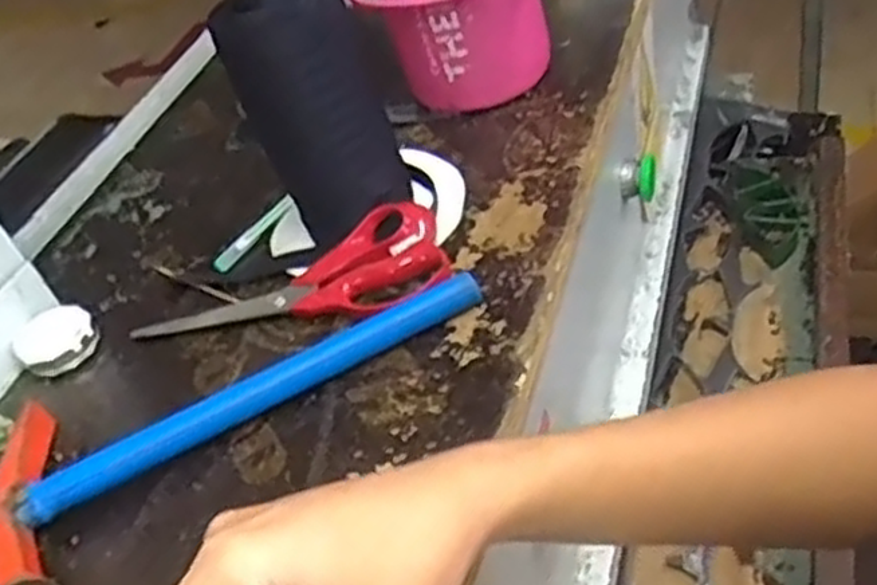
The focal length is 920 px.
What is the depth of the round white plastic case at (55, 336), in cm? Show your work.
Edges: (14, 356), (92, 317)
Real size across the view ≈ 5.5 cm
Apparent size = sqrt((92 - 14)^2 + (356 - 317)^2) = 87 px
Depth = focal length * real size / apparent size = 920 * 5.5 / 87 = 58.2 cm
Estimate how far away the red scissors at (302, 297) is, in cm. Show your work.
Edges: (140, 338), (421, 205)
Real size across the view ≈ 19.4 cm
Apparent size = sqrt((421 - 140)^2 + (338 - 205)^2) = 311 px
Depth = focal length * real size / apparent size = 920 * 19.4 / 311 = 57.4 cm
